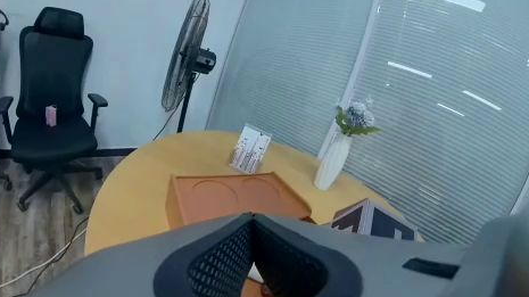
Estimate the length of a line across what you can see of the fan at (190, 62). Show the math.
True span ~ 26.9 cm
Opposite edges: (172, 56), (211, 69)
Apparent span = sqrt((211 - 172)**2 + (69 - 56)**2) = 41 px
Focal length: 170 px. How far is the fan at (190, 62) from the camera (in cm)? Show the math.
Depth = focal length * true span / apparent span = 170 * 26.9 / 41 = 111.5 cm
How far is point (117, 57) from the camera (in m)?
1.115
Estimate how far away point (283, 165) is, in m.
0.690
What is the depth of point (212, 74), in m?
1.608
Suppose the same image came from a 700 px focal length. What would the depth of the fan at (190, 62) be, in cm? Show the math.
Depth = focal length * true span / apparent span = 700 * 26.9 / 41 = 459.3 cm
